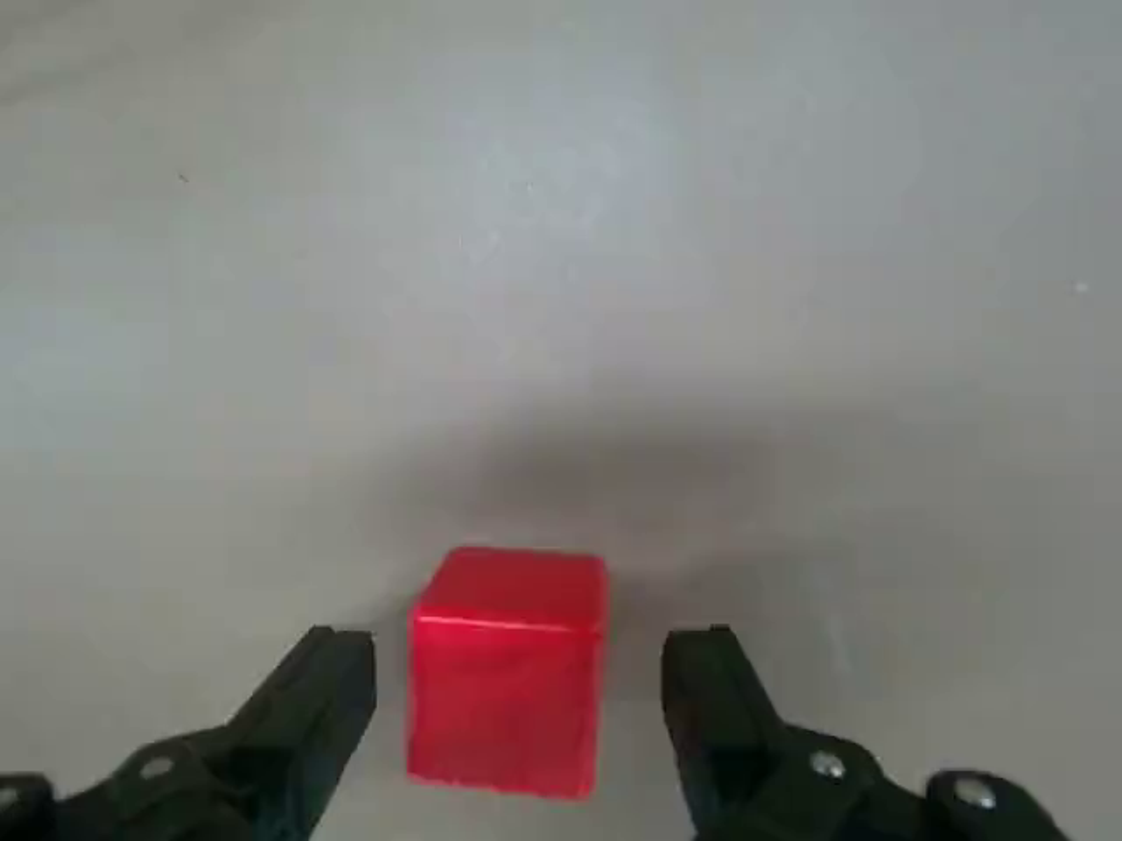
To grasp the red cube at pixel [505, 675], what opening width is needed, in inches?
roughly 1.8 inches
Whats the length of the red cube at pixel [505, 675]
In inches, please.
roughly 2.6 inches
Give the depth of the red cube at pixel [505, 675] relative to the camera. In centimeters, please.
roughly 16.0 centimeters
